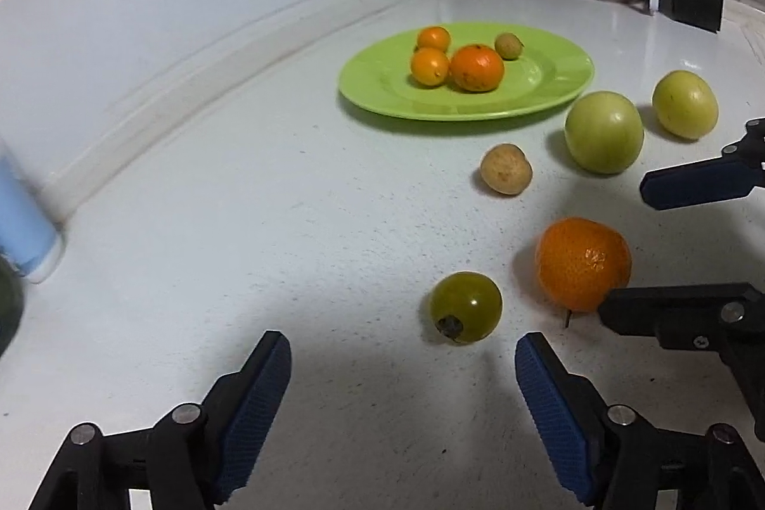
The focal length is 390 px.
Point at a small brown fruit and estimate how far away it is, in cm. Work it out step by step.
Pixel: (506, 170)
Opposite edges: (488, 151), (525, 188)
Size in the image = √((525 - 488)² + (188 - 151)²) = 52 px
Actual size ≈ 2.7 cm
Distance = focal length · actual size / size in the image = 390 · 2.7 / 52 = 20.2 cm
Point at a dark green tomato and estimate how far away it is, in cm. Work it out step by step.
Pixel: (464, 299)
Opposite edges: (430, 307), (502, 307)
Size in the image = 502 - 430 = 72 px
Actual size ≈ 2.8 cm
Distance = focal length · actual size / size in the image = 390 · 2.8 / 72 = 15.2 cm
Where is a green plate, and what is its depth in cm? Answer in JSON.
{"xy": [552, 70], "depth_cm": 29.3}
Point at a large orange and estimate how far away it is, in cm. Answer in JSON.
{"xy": [584, 259], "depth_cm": 13.2}
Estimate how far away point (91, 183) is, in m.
0.310
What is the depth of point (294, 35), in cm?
45.4
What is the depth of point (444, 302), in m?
0.143
